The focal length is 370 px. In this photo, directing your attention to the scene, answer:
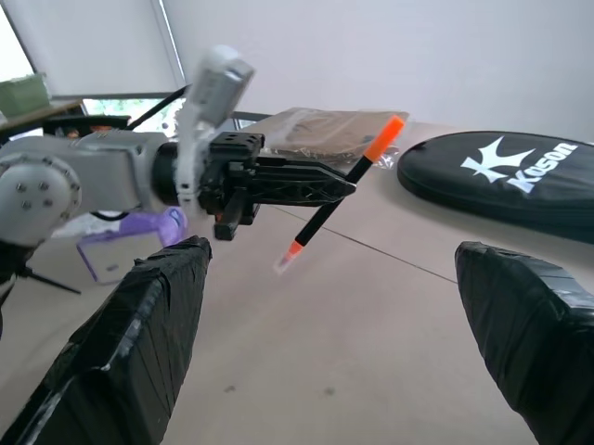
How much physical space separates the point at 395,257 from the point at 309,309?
110 mm

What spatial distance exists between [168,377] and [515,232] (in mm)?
400

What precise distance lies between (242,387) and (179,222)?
0.255 m

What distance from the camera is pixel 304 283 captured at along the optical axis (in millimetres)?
373

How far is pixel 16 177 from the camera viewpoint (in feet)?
0.734

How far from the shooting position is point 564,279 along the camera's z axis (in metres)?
0.070

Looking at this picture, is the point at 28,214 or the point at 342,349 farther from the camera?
the point at 342,349

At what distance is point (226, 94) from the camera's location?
235mm

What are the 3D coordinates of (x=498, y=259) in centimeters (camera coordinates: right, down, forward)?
(4.6, 0.8, 8.1)

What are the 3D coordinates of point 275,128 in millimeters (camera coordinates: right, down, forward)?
(-35, -193, 750)

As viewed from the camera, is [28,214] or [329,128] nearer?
[28,214]

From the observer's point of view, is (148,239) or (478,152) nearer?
(148,239)

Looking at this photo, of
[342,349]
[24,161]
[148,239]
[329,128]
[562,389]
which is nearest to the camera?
[562,389]

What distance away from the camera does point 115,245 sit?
38.0 cm

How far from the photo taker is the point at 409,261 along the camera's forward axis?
0.370 meters

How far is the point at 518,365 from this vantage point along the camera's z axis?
0.234 feet

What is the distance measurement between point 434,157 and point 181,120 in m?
0.364

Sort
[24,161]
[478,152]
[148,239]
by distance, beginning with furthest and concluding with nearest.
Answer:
[478,152]
[148,239]
[24,161]

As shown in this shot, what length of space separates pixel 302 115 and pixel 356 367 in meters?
0.557

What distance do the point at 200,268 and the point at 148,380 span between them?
3.6 cm

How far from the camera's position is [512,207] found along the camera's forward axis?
14.94 inches

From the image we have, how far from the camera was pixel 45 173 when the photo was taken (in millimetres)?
229

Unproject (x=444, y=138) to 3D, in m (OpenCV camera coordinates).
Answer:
(0.226, -0.125, 0.544)
